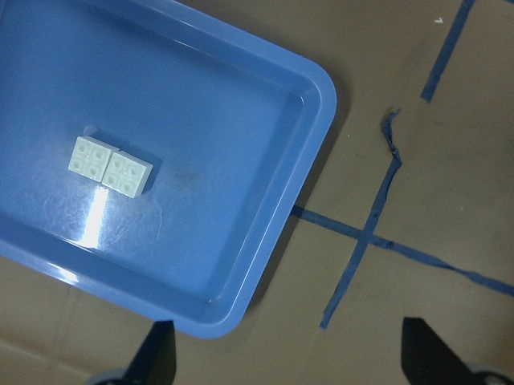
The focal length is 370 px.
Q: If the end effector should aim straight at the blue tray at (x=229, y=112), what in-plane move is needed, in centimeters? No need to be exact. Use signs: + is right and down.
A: [-4, -11]
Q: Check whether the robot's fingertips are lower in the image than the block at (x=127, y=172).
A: yes
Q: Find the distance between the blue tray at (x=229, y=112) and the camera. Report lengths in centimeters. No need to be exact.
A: 34
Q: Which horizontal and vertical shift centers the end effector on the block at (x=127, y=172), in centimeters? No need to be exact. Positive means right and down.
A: [-13, -6]
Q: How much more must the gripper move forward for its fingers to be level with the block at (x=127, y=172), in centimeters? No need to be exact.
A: 18
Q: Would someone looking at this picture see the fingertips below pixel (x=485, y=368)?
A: no
